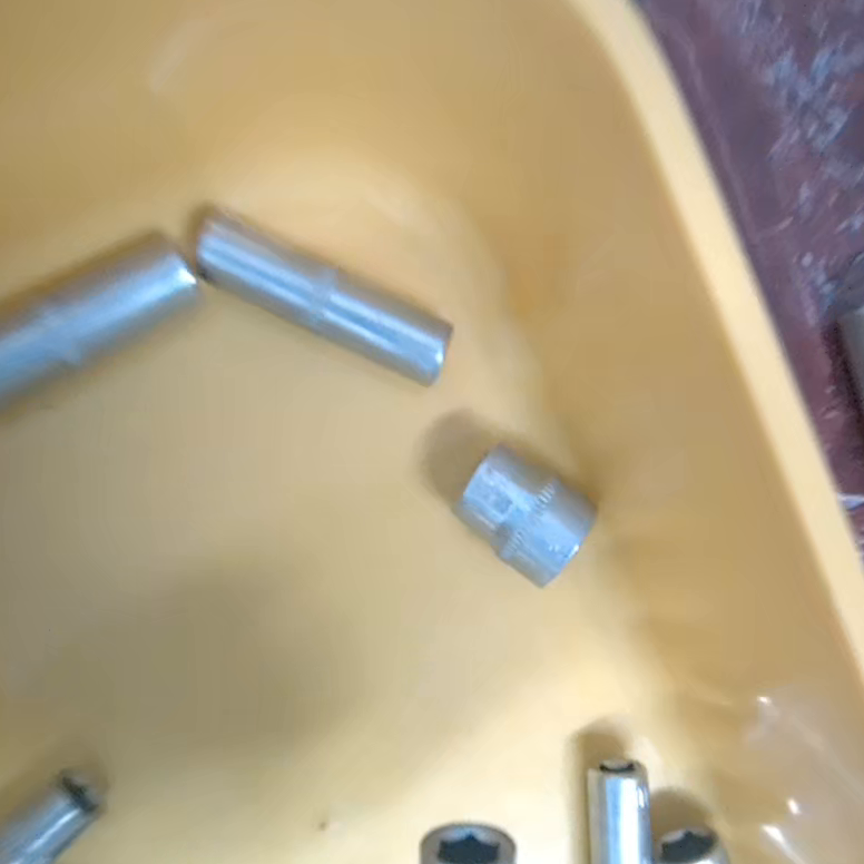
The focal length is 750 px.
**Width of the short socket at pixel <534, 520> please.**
2.3 centimeters

